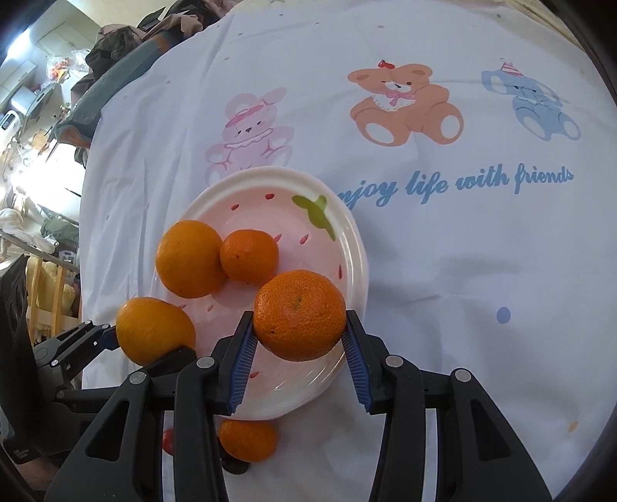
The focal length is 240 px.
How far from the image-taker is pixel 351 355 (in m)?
0.094

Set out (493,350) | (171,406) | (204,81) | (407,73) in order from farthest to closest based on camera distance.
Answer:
(204,81) > (407,73) > (493,350) > (171,406)

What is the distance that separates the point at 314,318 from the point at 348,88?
8.99 inches

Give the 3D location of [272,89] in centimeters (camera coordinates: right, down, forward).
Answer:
(-3.4, -21.2, 24.7)

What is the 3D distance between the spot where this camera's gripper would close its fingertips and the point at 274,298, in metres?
0.031

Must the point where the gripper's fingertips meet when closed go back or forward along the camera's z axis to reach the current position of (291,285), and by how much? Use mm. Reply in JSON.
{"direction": "back", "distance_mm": 19}

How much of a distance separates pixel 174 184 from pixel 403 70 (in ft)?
0.982

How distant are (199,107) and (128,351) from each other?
0.338 meters

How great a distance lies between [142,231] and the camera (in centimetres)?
25.5

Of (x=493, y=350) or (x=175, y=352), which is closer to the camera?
(x=493, y=350)

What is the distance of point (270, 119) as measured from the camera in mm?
231

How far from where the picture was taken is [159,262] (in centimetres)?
16.4

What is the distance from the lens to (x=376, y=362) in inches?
3.06

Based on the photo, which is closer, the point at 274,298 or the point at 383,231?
the point at 274,298

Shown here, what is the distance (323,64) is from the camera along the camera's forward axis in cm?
22.6

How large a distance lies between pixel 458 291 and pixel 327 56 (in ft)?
1.017

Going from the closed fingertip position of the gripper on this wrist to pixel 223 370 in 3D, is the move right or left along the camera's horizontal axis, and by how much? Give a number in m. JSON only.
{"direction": "left", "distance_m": 0.028}

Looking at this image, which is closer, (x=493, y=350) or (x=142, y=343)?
(x=493, y=350)

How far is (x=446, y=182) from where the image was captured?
0.143 m

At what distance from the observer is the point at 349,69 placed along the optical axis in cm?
20.8

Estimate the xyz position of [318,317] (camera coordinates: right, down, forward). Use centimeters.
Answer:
(0.8, 2.7, 10.1)

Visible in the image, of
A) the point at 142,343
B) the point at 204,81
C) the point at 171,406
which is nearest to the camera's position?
the point at 171,406

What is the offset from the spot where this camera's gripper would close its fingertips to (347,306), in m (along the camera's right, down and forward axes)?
(0.027, -0.007, 0.009)

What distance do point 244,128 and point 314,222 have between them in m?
0.161

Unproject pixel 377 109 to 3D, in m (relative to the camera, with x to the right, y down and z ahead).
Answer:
(0.071, -0.134, 0.178)

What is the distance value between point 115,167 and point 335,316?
0.457 metres

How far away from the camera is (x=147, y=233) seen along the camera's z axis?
0.819 ft
